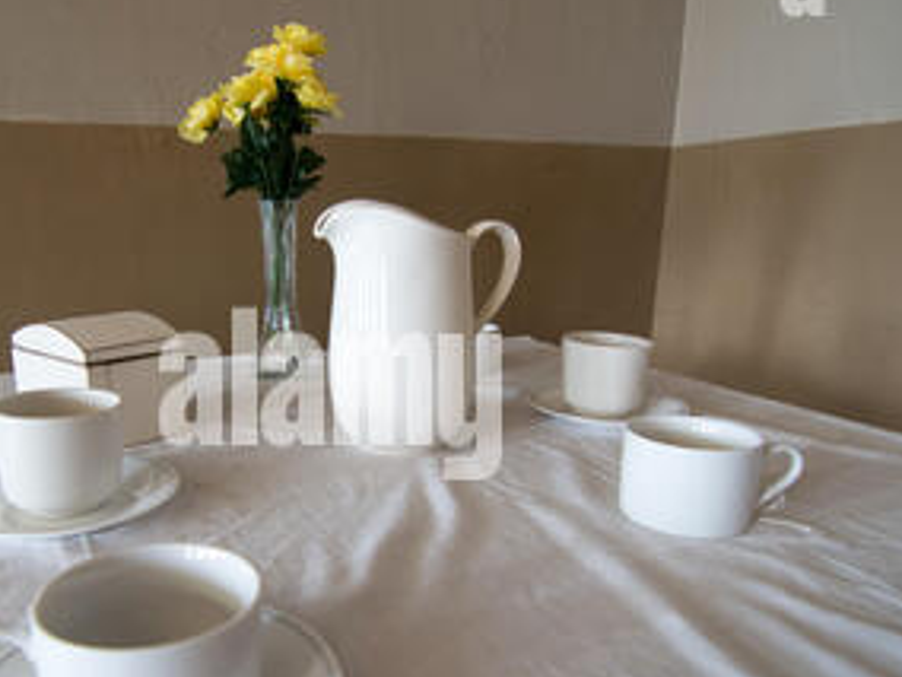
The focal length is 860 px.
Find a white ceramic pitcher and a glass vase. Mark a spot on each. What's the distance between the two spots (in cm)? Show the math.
White ceramic pitcher: pixel (404, 322), depth ≈ 66.5 cm
Glass vase: pixel (277, 290), depth ≈ 91.9 cm
Difference in the image plane ≈ 13.2 cm
Depth difference = 91.9 - 66.5 = 25.4 cm
Total distance = √(difference in the image plane² + depth difference²) = √(13.2² + 25.4²) = 28.6 cm
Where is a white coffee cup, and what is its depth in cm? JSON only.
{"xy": [138, 665], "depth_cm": 32.9}
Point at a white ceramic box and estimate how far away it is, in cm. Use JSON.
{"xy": [100, 363], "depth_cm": 68.6}
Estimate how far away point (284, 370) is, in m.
0.95
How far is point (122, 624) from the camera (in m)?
0.41
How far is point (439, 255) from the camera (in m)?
0.66
